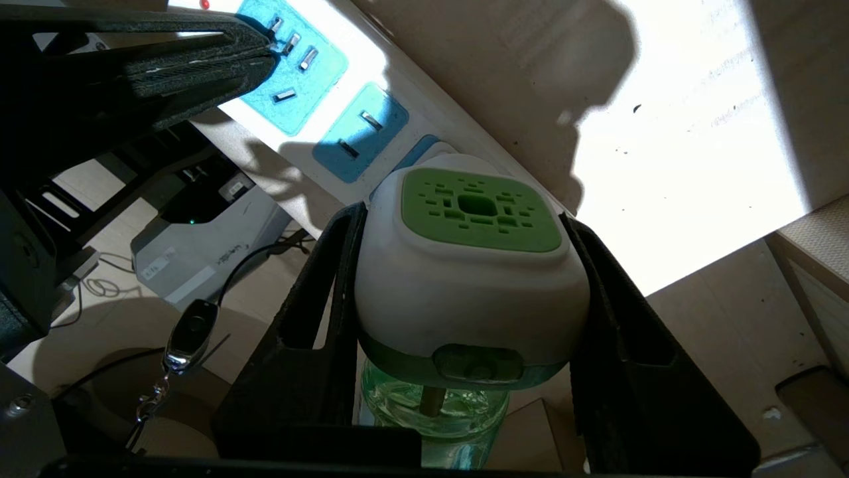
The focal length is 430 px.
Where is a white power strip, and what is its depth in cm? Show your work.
Position in the image: (381, 68)
Endpoints: (333, 195), (426, 75)
Size in pixels = √((426 − 333)² + (195 − 75)²) = 152 px
Real size ≈ 5.6 cm
Depth = focal length × real size / size in pixels = 430 × 5.6 / 152 = 15.8 cm
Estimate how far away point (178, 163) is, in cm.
71.9
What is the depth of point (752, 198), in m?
0.20
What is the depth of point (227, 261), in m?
0.82
